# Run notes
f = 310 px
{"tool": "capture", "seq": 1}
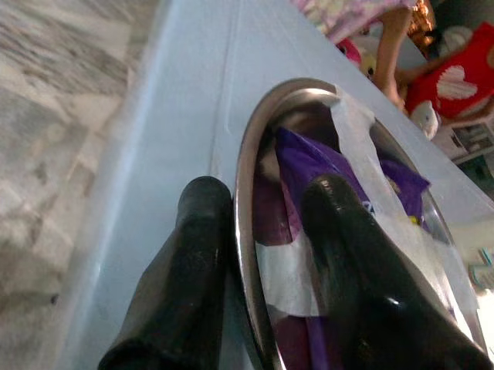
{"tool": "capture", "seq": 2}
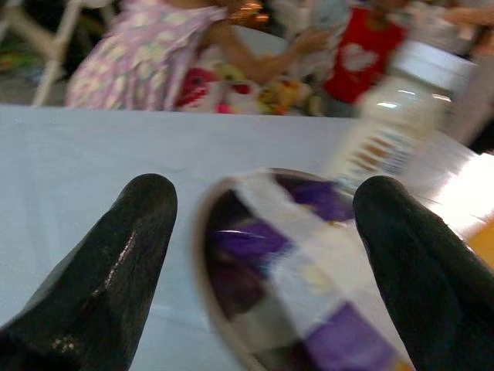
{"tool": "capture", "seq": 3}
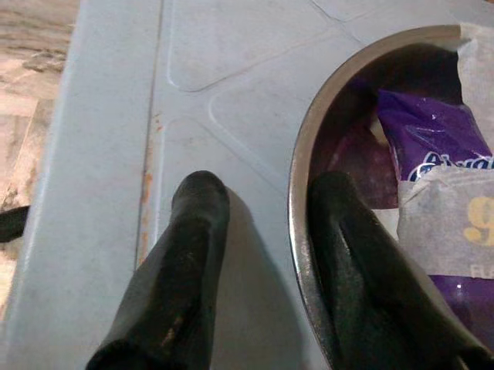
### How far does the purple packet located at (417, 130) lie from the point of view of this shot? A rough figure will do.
Approx. 122 mm.

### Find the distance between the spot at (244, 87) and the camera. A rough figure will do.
Approx. 135 mm.

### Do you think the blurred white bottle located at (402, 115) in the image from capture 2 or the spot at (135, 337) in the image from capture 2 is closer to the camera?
The spot at (135, 337) in the image from capture 2.

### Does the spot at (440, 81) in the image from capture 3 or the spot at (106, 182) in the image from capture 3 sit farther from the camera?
The spot at (440, 81) in the image from capture 3.

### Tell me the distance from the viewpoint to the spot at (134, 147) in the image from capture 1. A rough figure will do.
Approx. 105 mm.

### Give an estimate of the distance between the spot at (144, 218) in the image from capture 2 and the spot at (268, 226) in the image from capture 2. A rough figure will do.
Approx. 100 mm.

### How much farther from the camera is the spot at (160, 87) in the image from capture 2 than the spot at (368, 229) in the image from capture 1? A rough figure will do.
650 mm.

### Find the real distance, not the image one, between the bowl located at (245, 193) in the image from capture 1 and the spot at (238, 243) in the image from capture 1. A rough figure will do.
Approx. 19 mm.

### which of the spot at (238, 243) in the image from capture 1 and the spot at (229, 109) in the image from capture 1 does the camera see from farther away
The spot at (229, 109) in the image from capture 1.

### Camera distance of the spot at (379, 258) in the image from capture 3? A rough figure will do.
Approx. 62 mm.

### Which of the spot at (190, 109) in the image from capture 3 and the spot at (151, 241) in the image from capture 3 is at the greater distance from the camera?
The spot at (190, 109) in the image from capture 3.

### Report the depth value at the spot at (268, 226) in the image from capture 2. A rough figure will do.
Approx. 167 mm.

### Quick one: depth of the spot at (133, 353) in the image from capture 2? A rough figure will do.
Approx. 73 mm.

